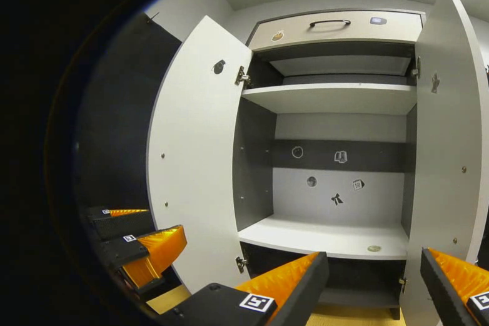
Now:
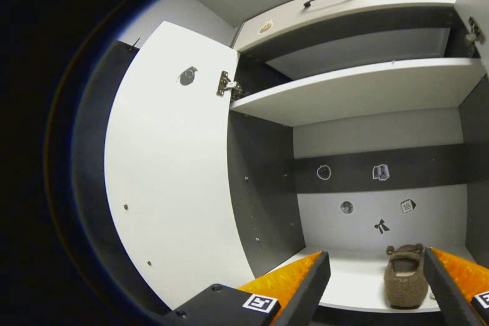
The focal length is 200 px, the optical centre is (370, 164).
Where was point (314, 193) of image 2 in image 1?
[287, 167]
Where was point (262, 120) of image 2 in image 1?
[258, 106]
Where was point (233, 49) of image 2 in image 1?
[249, 48]
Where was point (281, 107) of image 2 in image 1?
[275, 99]
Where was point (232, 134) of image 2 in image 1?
[238, 117]
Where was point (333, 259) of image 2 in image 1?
[296, 222]
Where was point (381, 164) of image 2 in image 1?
[342, 151]
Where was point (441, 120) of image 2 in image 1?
[392, 123]
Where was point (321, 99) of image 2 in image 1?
[307, 98]
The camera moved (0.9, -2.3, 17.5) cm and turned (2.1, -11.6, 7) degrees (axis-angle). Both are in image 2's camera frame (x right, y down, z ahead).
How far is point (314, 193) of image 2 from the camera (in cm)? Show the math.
Match in image 1: (287, 167)
Lens distortion: too large to triangulate
Estimated depth ≈ 58.2 cm
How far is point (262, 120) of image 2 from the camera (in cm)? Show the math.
Match in image 1: (258, 106)
Lens distortion: too large to triangulate
Estimated depth ≈ 44.4 cm
